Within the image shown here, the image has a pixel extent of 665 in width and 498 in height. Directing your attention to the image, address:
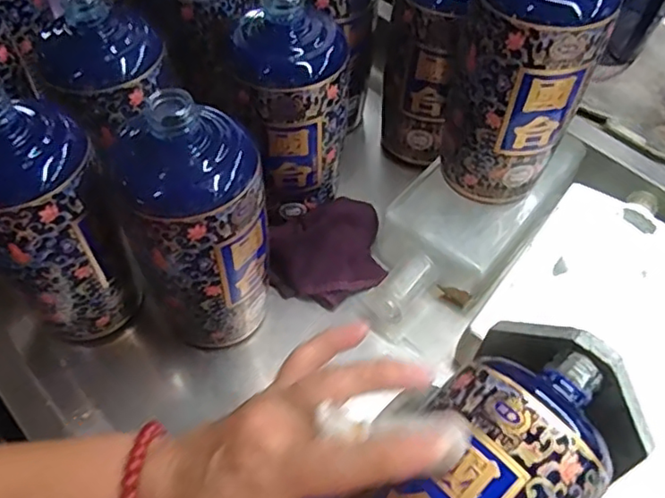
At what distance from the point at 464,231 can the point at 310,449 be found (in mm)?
238

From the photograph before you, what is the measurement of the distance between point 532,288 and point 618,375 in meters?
0.128

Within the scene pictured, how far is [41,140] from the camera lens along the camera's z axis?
31.8 cm

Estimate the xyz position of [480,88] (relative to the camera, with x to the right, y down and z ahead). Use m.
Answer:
(0.091, -0.099, 0.372)

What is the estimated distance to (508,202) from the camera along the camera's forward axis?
1.489 ft

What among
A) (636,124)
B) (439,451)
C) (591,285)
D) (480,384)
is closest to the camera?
(439,451)

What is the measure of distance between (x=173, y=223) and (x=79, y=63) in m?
0.142

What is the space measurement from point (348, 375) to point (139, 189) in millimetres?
153

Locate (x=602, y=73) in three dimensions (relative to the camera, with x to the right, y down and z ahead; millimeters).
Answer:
(259, -168, 580)

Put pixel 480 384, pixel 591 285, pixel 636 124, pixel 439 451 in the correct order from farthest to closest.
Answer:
pixel 636 124
pixel 591 285
pixel 480 384
pixel 439 451

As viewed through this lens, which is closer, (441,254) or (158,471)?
(158,471)

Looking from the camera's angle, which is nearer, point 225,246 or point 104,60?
point 225,246

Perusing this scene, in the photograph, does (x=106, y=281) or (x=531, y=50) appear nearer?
(x=531, y=50)

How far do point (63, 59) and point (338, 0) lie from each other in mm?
200

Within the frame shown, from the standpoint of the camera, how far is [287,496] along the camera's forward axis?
247 mm

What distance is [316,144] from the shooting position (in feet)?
1.338

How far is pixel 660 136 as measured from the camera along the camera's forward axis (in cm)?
52.7

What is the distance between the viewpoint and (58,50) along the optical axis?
0.378 meters

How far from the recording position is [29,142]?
31.2 centimetres

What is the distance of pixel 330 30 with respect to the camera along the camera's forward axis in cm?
38.1

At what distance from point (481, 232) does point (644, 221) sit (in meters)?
0.125

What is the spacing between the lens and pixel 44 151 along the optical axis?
0.315 metres

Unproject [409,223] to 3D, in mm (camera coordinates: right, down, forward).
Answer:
(56, -18, 440)
